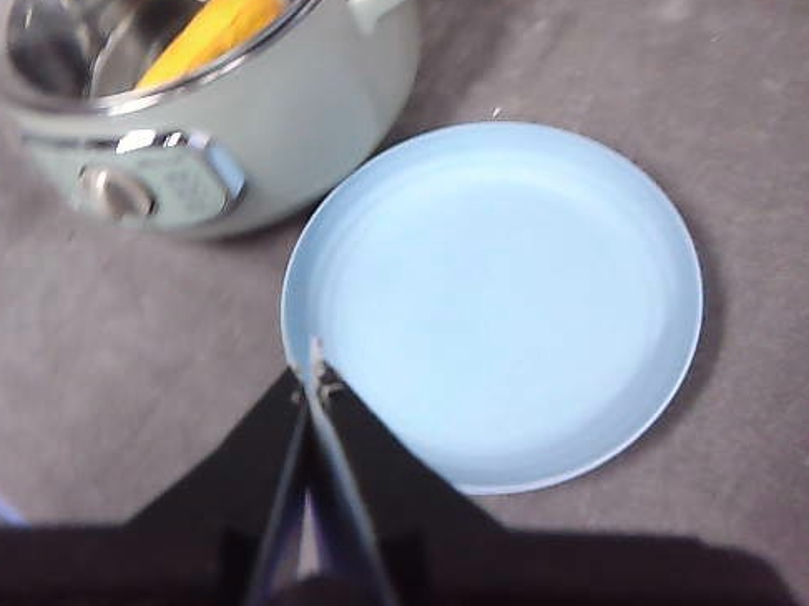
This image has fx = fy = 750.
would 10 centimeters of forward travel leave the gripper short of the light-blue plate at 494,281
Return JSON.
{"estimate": true}

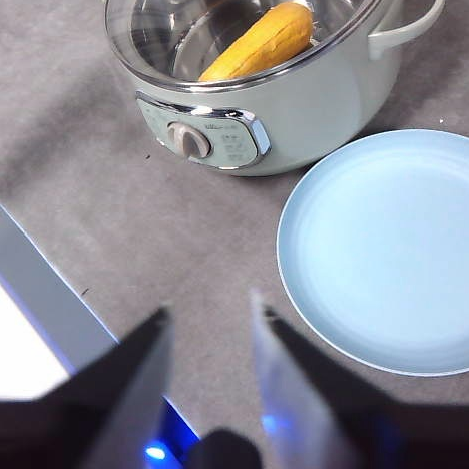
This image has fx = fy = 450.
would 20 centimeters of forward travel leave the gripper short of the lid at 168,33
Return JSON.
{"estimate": true}

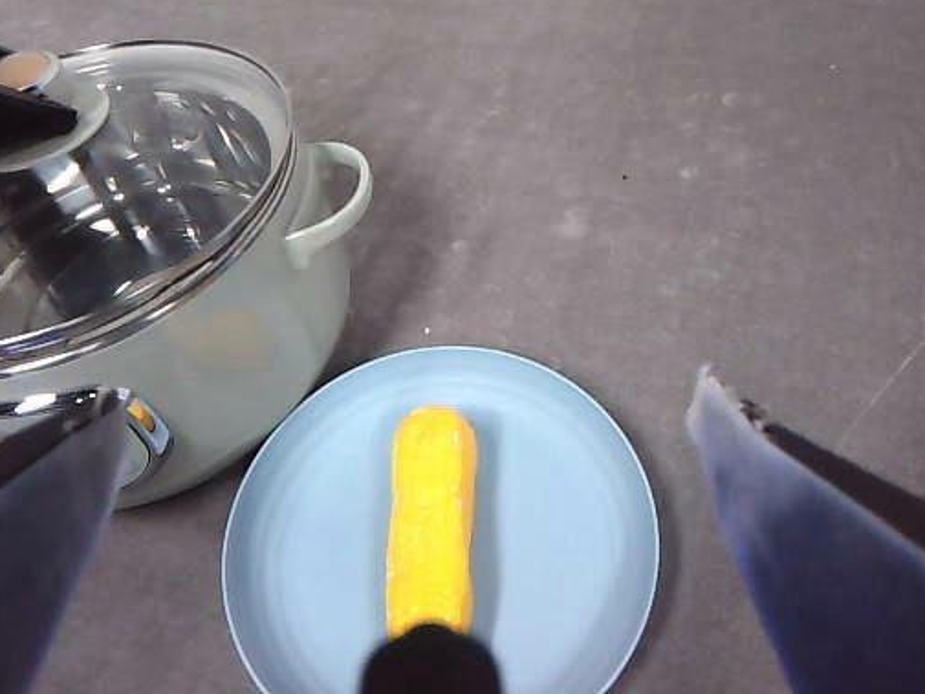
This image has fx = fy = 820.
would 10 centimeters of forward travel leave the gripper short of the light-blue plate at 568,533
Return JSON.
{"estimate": true}

